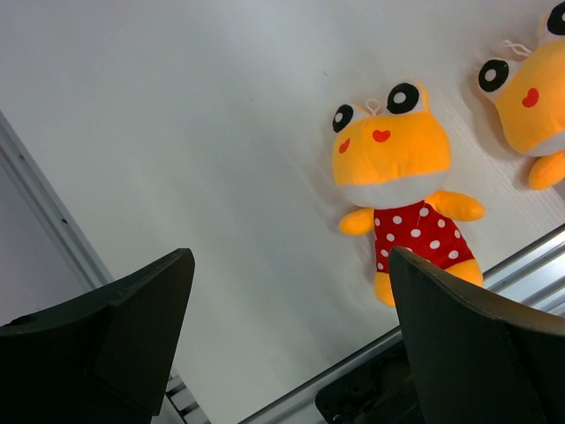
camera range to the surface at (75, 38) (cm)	42
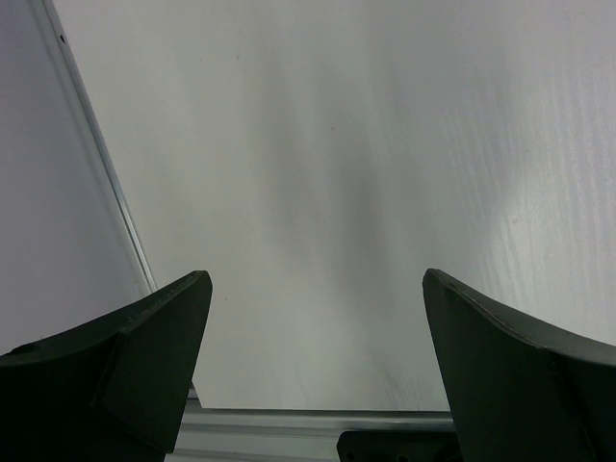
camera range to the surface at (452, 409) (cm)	12
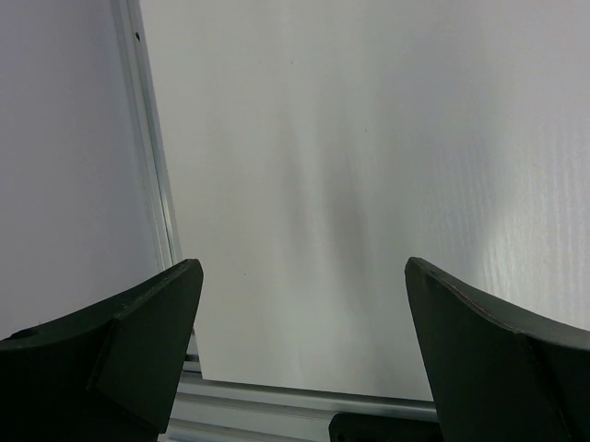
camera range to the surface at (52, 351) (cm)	6
